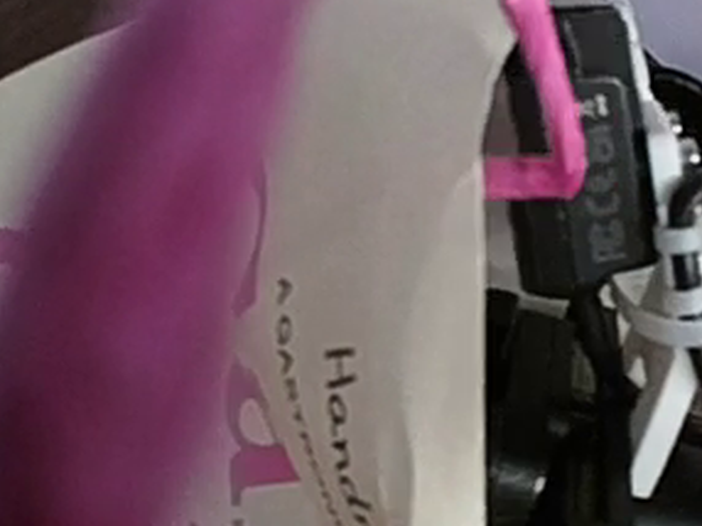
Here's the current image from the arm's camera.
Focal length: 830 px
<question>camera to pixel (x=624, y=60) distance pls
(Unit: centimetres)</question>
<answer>13.6 cm</answer>
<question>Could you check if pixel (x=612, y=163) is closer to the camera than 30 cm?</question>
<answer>Yes</answer>
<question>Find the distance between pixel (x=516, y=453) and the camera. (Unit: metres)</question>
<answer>0.149 m</answer>
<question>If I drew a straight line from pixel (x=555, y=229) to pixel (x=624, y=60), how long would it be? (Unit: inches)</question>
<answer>1.3 in</answer>
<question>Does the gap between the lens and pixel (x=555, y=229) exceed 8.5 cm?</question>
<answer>Yes</answer>
